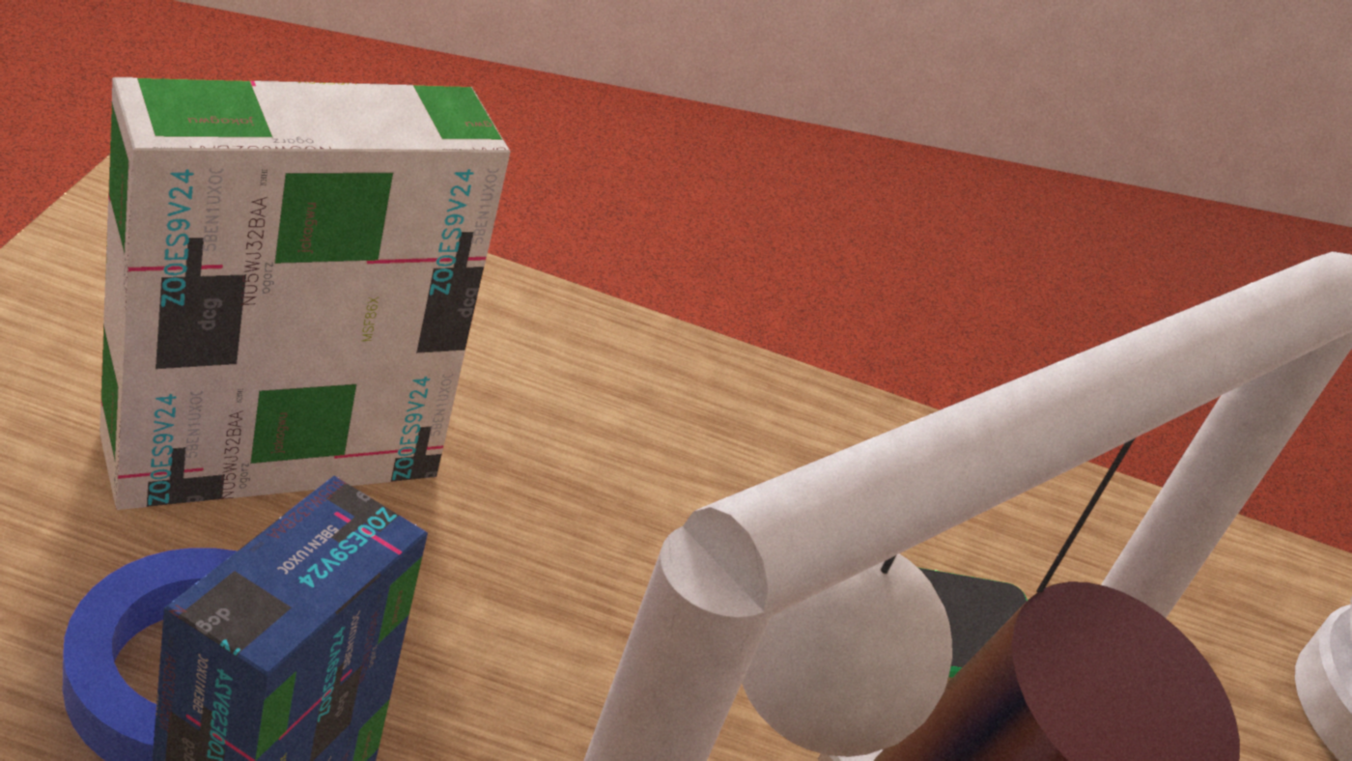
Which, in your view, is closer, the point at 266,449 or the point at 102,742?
the point at 102,742

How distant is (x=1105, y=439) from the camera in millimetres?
381

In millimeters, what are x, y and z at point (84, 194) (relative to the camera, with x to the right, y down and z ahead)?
(-365, -115, 914)

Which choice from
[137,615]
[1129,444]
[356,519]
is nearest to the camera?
[1129,444]

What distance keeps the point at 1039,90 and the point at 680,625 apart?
3.012 m

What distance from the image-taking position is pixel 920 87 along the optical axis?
3.106m

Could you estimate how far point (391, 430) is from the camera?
0.765 meters

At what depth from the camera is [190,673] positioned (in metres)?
0.477

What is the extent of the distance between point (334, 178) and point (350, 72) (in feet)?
7.352

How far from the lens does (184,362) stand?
0.683 meters

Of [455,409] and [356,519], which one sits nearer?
[356,519]

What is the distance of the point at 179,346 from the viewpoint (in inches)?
26.61

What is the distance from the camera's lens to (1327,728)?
819mm

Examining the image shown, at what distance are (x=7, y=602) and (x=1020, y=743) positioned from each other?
461 millimetres

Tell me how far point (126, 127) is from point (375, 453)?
0.223 metres

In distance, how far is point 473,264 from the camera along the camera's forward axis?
0.714 m

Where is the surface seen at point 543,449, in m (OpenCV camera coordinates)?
(-0.076, 0.039, 0.844)
